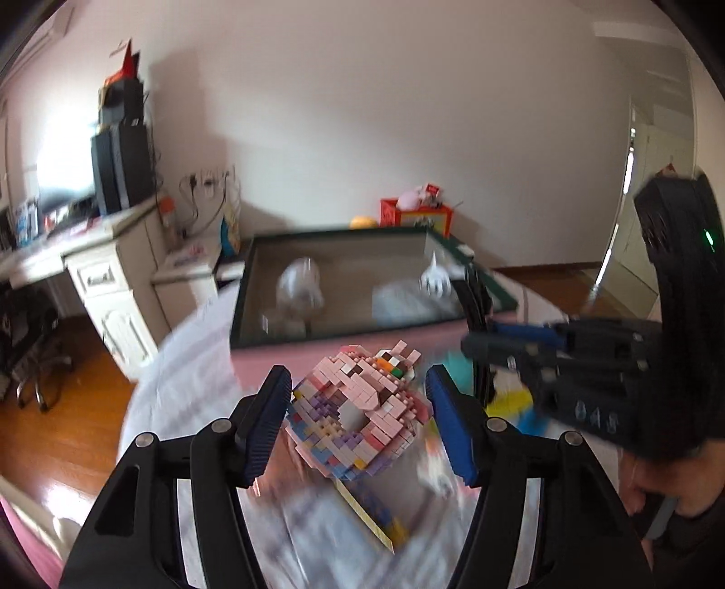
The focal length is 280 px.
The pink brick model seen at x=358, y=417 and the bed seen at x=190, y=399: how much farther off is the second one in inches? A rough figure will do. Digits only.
4
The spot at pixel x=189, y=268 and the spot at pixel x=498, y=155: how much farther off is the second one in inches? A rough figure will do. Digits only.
17
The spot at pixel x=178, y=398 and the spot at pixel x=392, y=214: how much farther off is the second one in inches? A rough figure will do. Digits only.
42
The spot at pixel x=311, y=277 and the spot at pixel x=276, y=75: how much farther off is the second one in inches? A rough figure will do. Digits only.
25
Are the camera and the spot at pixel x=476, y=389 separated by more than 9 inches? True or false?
false
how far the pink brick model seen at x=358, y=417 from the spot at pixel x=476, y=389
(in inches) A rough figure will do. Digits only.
4
